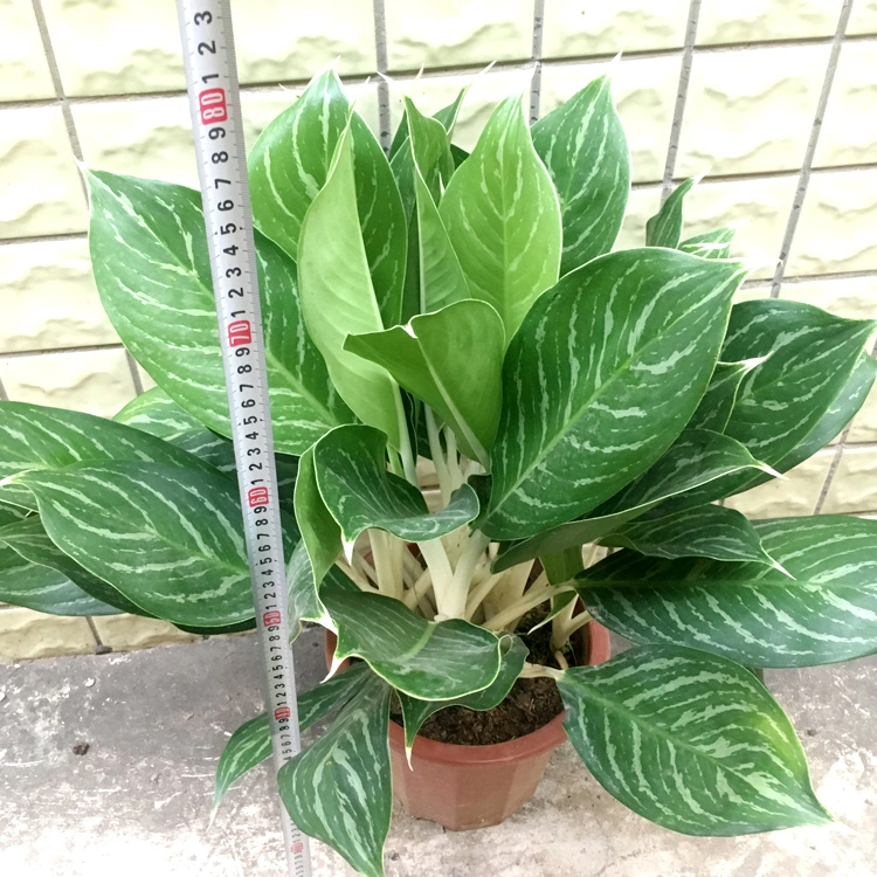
Prompt: Which is the closer of the two, the terracotta plant pot or the variegated green leaf near [345, 296]? Reply in plain English.
Response: Of the terracotta plant pot and the variegated green leaf near [345, 296], nearest the camera position is the variegated green leaf.

Prompt: Tell me if the spot at [748, 194] is nearer to the camera than 190 cm. (Y/N)
Response: Y.

Prompt: I'm checking: the spot at [653, 313] further than 30 cm from the camera? (Y/N)
Response: Y.

Prompt: Assess if the spot at [511, 505] is at a larger distance from the camera than the spot at [43, 748]. (Y/N)
Response: N.

